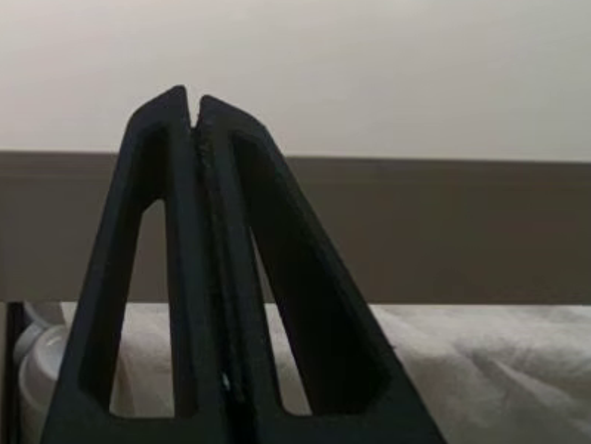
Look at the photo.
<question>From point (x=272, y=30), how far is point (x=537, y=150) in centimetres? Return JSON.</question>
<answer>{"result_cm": 12.7}</answer>
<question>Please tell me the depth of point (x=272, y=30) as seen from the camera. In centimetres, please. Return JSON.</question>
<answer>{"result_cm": 45.1}</answer>
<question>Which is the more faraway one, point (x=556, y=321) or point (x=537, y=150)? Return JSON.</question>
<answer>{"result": "point (x=556, y=321)"}</answer>
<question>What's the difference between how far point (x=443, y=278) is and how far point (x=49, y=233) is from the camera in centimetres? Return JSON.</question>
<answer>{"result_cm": 6.3}</answer>
